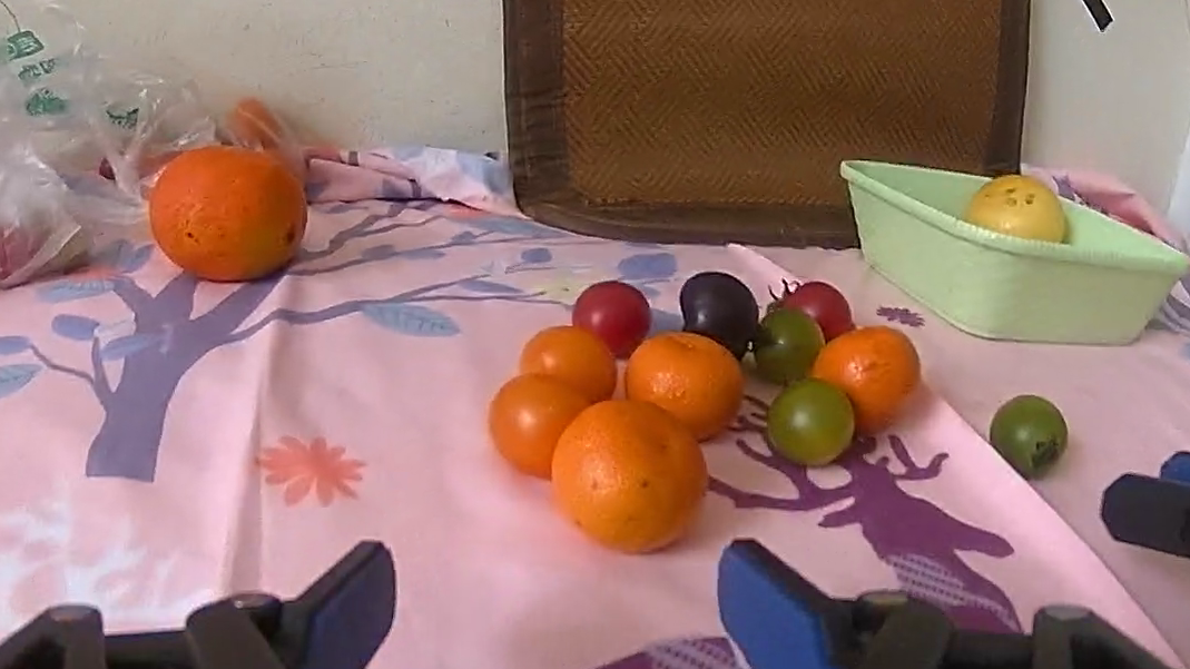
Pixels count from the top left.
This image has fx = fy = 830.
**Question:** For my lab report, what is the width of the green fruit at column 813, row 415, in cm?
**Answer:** Roughly 2.7 cm.

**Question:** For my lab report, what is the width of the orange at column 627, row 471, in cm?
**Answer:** Roughly 4.0 cm.

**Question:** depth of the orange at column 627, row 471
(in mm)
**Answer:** That's 203 mm.

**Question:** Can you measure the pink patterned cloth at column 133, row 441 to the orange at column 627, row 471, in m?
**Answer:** Best guess: 0.155 m.

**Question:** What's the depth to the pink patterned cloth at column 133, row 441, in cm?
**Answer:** Close to 23.5 cm.

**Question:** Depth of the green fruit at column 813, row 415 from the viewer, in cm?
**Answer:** I'd estimate 25.0 cm.

